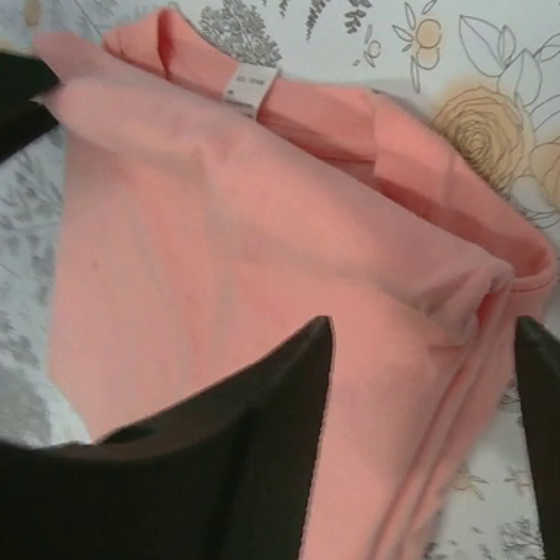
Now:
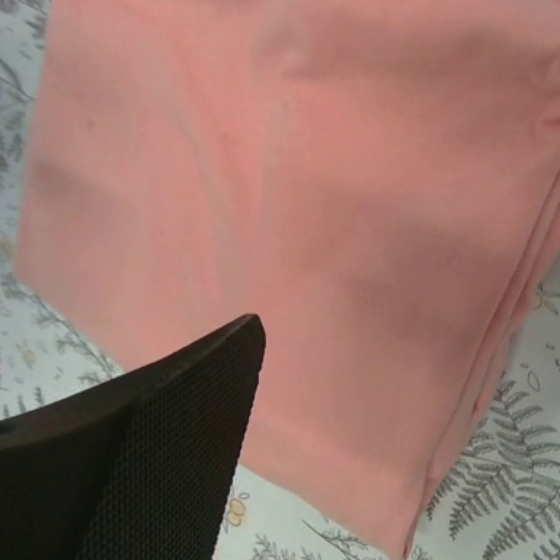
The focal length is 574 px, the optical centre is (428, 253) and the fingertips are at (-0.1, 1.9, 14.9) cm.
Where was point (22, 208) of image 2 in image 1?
[53, 323]
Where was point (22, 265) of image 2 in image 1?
[53, 371]
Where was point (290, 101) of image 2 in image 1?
[227, 279]
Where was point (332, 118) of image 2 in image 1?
[257, 303]
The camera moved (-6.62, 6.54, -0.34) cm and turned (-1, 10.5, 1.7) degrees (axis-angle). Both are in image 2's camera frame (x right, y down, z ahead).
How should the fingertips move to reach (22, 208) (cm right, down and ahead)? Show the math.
In image 1: (53, 323)
Lens distortion: small
Corrected for the turn = (53, 323) rotated by (1, -10.5, -1.7) degrees = (-116, 337)
Parallax in x = -116 - 22 = -138 px
Pixels from centre = -116 - 428 = -544 px
Depth = (focal length * move right - pixels from centre * move ahead) / parallax = (574 * (-6.62) - (-544) * (-0.34)) / (-138) = (-3799.88 - 184.96) / (-138) = -3984.84 / (-138) = 28.9 cm
Right of the camera: about -20.8 cm
Down from the camera: about -2.3 cm
Offset = (right, down, depth) - fingertips = (-20.8, -2.3, 28.9) - (-0.1, 1.9, 14.9) = (-20.7, -4.2, 14.0) cm
Between the fingers? no
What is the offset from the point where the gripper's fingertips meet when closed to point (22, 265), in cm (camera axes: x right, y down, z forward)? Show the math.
In image 1: (53, 371)
Lens distortion: small
Corrected for the turn = (53, 371) rotated by (1, -10.5, -1.7) degrees = (-113, 393)
Parallax in x = -113 - 22 = -135 px
Pixels from centre = -113 - 428 = -541 px
Depth = (focal length * move right - pixels from centre * move ahead) / parallax = (574 * (-6.62) - (-541) * (-0.34)) / (-135) = (-3799.88 - 183.94) / (-135) = -3983.82 / (-135) = 29.5 cm
Right of the camera: about -21.2 cm
Down from the camera: about 0.6 cm
Offset = (right, down, depth) - fingertips = (-21.2, 0.6, 29.5) - (-0.1, 1.9, 14.9) = (-21.1, -1.3, 14.6) cm
Between the fingers? no
